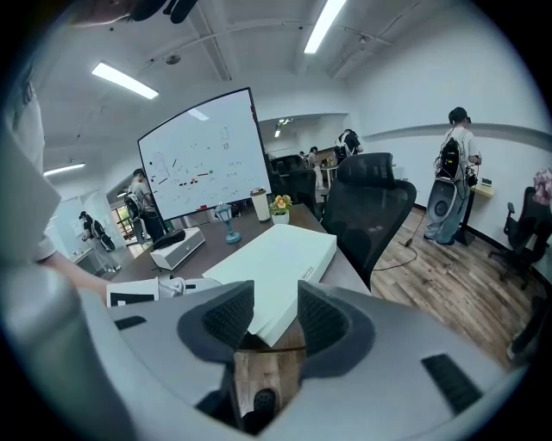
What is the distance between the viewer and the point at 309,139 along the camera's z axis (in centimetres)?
388.6

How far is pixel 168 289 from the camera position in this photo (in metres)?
0.128

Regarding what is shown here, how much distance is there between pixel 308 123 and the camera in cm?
363.2

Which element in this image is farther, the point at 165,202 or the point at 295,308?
the point at 165,202

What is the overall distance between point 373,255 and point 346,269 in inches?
12.39

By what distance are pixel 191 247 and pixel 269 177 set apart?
75.3cm

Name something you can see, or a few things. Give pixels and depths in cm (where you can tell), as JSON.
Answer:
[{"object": "black mesh swivel chair", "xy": [368, 212]}, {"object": "large white marker board", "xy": [203, 155], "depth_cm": 93.3}]

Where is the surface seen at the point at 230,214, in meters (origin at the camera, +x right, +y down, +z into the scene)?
(-0.202, -0.018, 0.569)

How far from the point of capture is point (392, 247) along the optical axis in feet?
4.222

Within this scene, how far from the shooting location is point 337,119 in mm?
3014

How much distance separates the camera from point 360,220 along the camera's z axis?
1.944ft

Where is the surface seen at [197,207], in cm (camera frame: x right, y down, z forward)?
(-71.3, -10.1, 109.2)

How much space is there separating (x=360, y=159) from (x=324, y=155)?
13.884 feet

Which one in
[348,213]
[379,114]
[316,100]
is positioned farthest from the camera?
[316,100]

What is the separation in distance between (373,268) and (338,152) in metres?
2.256

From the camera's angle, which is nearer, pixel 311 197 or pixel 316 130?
pixel 311 197

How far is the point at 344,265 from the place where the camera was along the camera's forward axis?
321 millimetres

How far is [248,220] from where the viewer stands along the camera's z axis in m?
0.806
